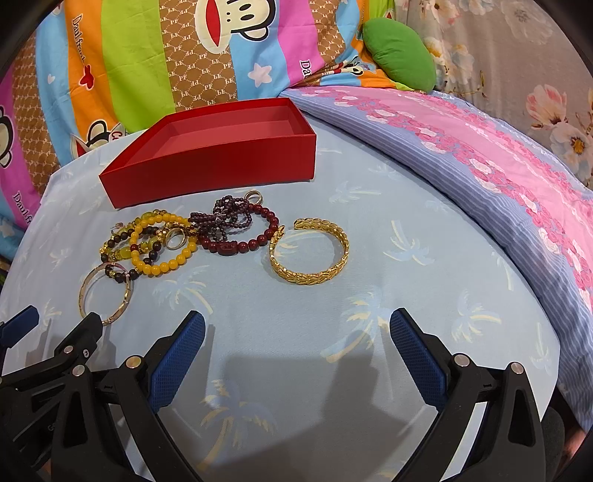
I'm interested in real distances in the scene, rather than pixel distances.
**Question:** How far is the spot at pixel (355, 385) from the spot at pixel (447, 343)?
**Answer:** 7 cm

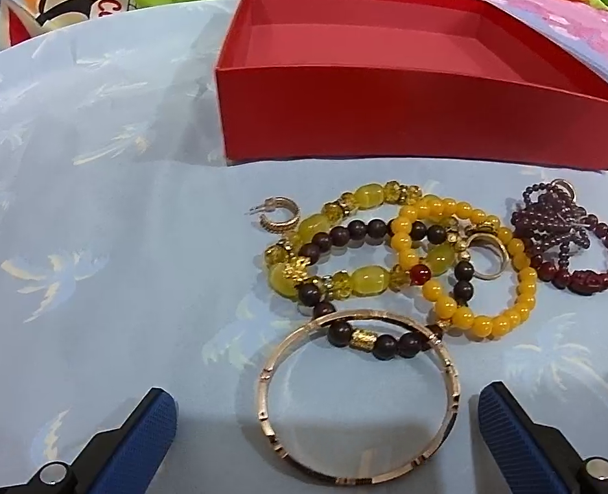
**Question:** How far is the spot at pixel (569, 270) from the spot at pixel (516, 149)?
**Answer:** 8 cm

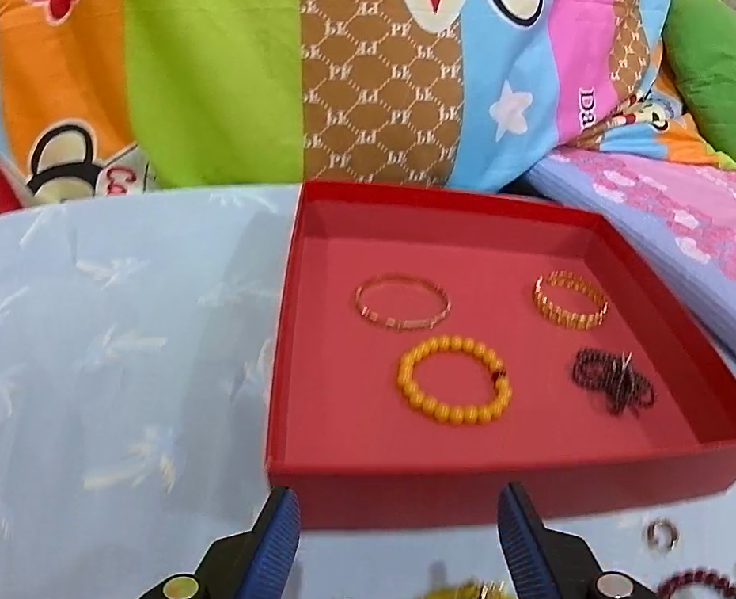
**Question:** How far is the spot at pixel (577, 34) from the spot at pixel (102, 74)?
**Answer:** 48 cm

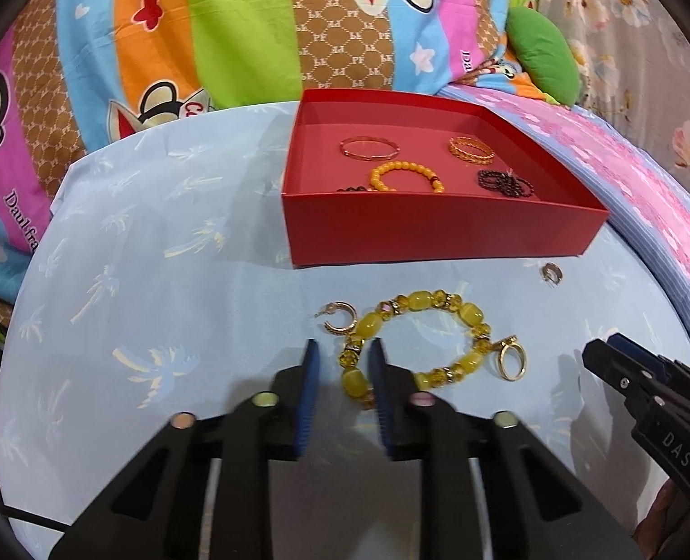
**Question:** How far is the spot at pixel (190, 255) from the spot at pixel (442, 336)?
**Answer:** 16 cm

